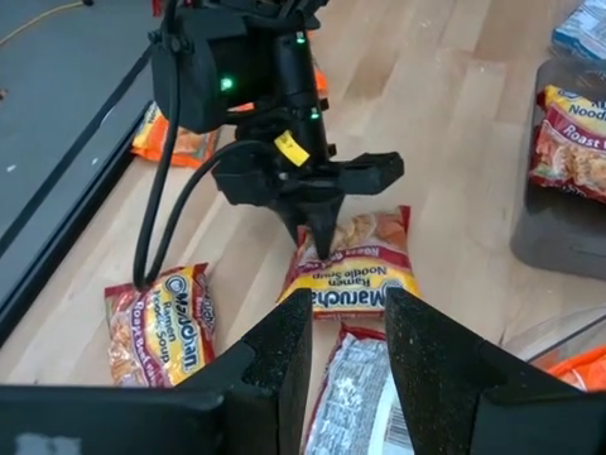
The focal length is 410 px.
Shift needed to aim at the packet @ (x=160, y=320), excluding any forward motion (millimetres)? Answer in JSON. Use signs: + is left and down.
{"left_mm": 147, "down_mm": 149}
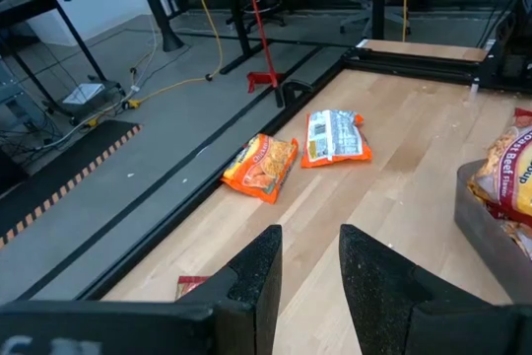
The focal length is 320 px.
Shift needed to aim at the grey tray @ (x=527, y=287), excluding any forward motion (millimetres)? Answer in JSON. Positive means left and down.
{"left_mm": -240, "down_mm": 155}
